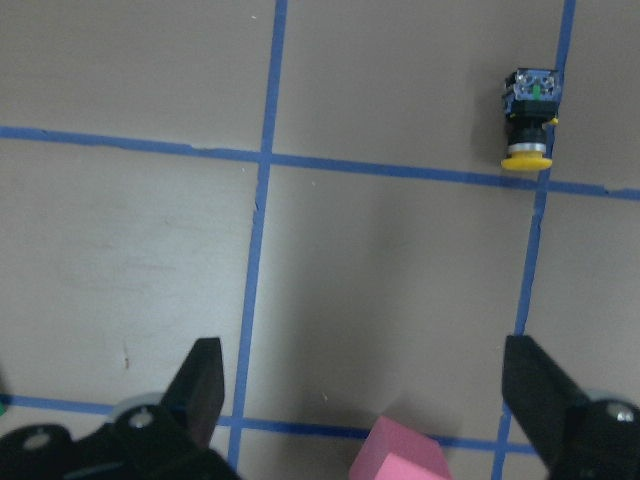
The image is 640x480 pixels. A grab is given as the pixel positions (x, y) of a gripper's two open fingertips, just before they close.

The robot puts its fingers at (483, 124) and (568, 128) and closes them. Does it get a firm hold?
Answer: Yes

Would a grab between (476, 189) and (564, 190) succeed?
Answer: No

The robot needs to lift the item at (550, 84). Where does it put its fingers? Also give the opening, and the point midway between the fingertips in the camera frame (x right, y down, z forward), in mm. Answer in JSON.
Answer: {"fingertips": [[491, 122], [561, 122]], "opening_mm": 60, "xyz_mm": [167, -97, 392]}

